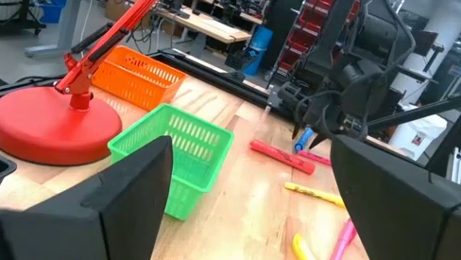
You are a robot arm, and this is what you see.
1. On a centred gripper, which side is a bumper pad against the pink highlighter at [341, 242] least needed, left or right?
A) right B) left
B) left
2. Is the strip of image to the left of the pink highlighter at [341, 242] wider than the strip to its right?
A) no B) yes
B) yes
